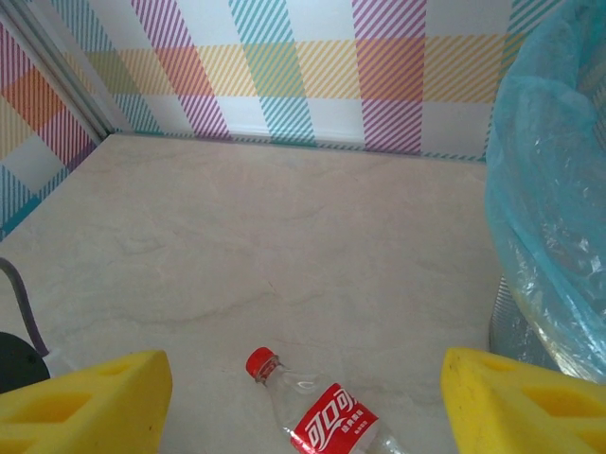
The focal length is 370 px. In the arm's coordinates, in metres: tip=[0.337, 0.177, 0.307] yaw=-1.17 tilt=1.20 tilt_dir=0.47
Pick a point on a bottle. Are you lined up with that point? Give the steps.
Bottle: at (323, 420)
Spot straight below the gripper: below the image
Gap right in the image ≈ -0.029 m
Gap up in the image ≈ 0.050 m
Image right, in the arm's axes = (cos(yaw), sin(yaw)) = (cos(-1.17), sin(-1.17)) = (0.390, -0.921)
Image up, in the arm's axes = (-sin(yaw), cos(yaw)) = (0.921, 0.390)
Move = gap right × image right + gap up × image up = -0.029 × (0.390, -0.921) + 0.050 × (0.921, 0.390) = (0.035, 0.046) m
Target = tip + move = (0.337, 0.177) + (0.035, 0.046) = (0.372, 0.223) m
Length of the move = √(0.035² + 0.046²) = 0.058 m
Lined up (within 0.02 m)? 0.058 ≥ 0.02, so no
